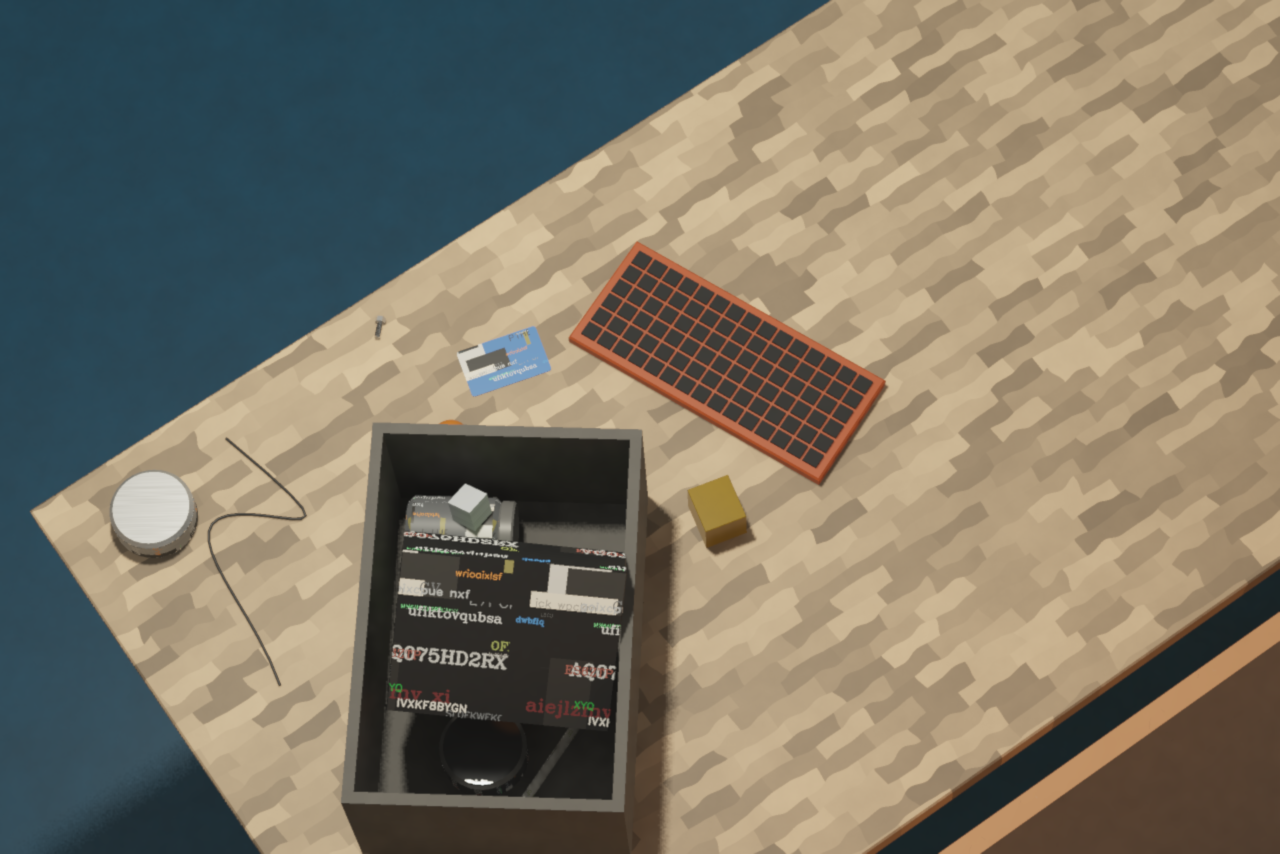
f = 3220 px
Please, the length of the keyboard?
about 0.30 m
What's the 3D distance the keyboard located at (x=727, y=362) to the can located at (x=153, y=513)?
about 0.60 m
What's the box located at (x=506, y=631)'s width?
about 0.21 m
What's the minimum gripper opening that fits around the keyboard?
about 0.13 m
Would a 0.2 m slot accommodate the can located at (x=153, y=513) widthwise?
yes
